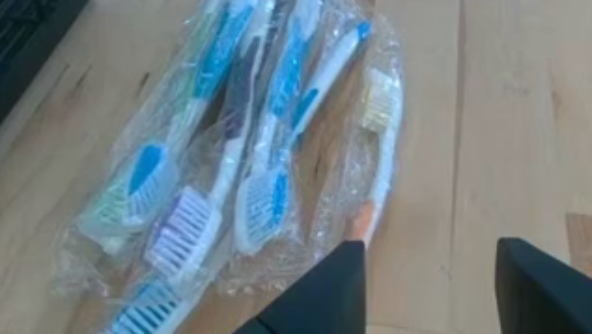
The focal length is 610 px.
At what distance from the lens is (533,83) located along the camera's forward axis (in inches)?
10.51

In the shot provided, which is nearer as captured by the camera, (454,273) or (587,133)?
(454,273)

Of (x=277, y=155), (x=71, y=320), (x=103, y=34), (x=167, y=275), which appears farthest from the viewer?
(x=103, y=34)

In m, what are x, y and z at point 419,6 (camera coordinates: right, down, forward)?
(0.064, -0.083, 0.305)

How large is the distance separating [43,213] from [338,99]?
0.121 meters

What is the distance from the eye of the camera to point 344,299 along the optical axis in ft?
0.262

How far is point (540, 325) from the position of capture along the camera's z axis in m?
0.081

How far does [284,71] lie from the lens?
253 millimetres

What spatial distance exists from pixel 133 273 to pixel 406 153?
111 millimetres

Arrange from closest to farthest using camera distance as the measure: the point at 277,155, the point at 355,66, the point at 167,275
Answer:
the point at 167,275 < the point at 277,155 < the point at 355,66

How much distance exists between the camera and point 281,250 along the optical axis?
0.192 meters

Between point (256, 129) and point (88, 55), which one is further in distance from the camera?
point (88, 55)

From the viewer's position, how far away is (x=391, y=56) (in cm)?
27.9

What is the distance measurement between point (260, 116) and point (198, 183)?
0.130 feet

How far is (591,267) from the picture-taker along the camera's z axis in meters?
0.205

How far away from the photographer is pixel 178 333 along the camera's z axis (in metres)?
0.198

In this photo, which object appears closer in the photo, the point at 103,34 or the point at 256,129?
the point at 256,129

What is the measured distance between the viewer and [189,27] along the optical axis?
0.978 feet

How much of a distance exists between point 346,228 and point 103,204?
8.1 centimetres

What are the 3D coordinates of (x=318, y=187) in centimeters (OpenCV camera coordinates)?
(0.9, 0.8, 23.1)

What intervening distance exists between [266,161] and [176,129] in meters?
0.038

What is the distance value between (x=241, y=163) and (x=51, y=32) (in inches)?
4.89

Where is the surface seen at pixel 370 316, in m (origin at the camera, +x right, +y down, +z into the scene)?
(0.025, 0.049, 0.199)
